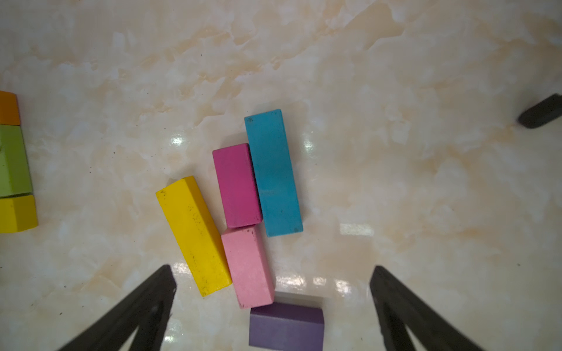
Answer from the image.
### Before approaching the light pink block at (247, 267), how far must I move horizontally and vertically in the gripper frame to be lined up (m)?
0.024 m left, then 0.049 m down

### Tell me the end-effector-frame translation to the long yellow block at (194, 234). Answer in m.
0.067 m left, then 0.028 m down, then 0.060 m forward

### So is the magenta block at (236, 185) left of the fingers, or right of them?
left

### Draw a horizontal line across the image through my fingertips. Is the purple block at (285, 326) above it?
no

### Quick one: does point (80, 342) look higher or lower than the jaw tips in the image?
lower

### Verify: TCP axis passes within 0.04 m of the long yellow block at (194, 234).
no

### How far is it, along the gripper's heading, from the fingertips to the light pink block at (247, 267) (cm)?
~4.6 cm

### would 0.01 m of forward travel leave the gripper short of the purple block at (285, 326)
yes

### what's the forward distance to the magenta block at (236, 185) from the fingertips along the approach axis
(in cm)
~7.2 cm

